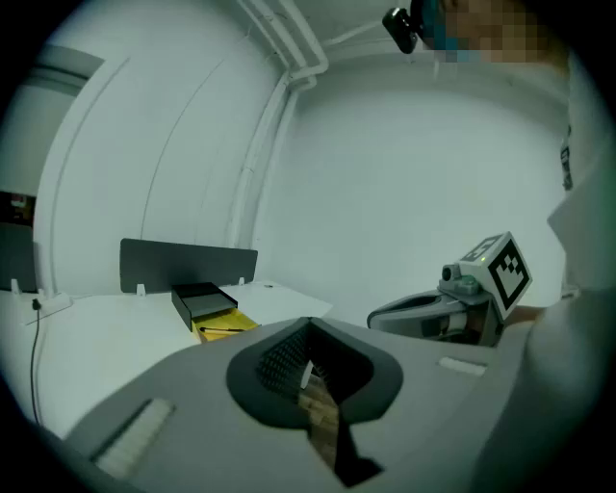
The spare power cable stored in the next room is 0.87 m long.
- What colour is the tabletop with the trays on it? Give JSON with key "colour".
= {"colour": "white"}
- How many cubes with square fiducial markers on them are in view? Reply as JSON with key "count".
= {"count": 1}
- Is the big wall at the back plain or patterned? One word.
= Plain
- the depth at the surface at (185, 252)? Measure in centimetres. Digits only.
= 59
- What's the z-distance of the surface at (394, 324) from the camera? Measure in centimetres. Digits only.
= 13
- I want to know how far the surface at (434, 234) is from the camera. Measure in centimetres. Digits only.
= 76
- Tell me if the spot at (222, 331) is nearer to the camera than 90 centimetres.
= Yes
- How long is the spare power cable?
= The spare power cable is 0.87 m long.
